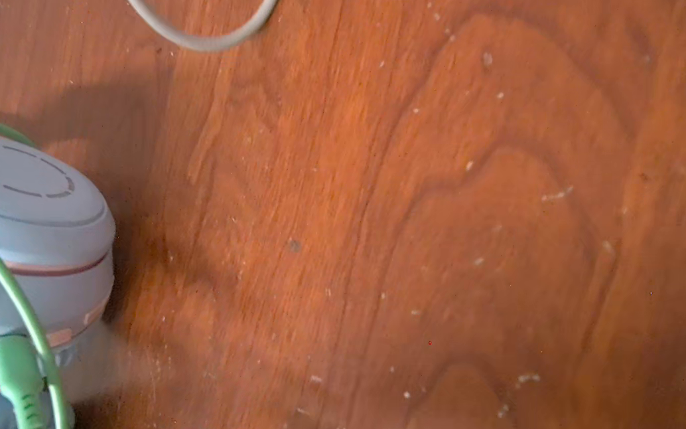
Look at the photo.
**Question:** Looking at this photo, what's the depth of the blue cups near [25, 206]? In cm, please. Don't use digits.
**Answer:** twelve centimetres

**Question:** Say the depth of the surface at [48, 180]. In cm, please. Don't use digits.
**Answer:** thirteen centimetres

**Question:** what is distance of the surface at [561, 243] to the camera
In cm, please. Don't use digits.
**Answer:** ten centimetres

**Question:** distance from camera to the surface at [403, 395]? In cm, please. Don't use digits.
**Answer:** ten centimetres

